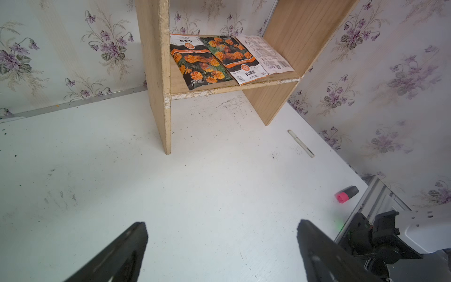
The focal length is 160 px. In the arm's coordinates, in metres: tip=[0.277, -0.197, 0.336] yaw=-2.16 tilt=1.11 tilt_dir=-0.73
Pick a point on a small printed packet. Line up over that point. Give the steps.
Small printed packet: pixel (201, 68)
Where the gripper would land: (184, 252)
Offset right in the picture ≈ -0.021 m, ignoring height (the point only appears right of the landing spot because of the viewpoint)
Offset up in the picture ≈ 0.301 m
Picture right, in the arm's axes = (cos(yaw), sin(yaw)) = (cos(-2.16), sin(-2.16)) = (-0.556, -0.831)
Picture up, in the arm's axes = (-sin(yaw), cos(yaw)) = (0.831, -0.556)
Move = offset right × picture right + offset up × picture up = -0.021 × (-0.556, -0.831) + 0.301 × (0.831, -0.556) = (0.262, -0.150) m
Target = tip + move = (0.277, -0.197) + (0.262, -0.150) = (0.539, -0.347) m
Distance to move = √(0.262² + (-0.150)²) = 0.302 m
Lined up before the move (within 0.02 m)? 0.302 ≥ 0.02, so no
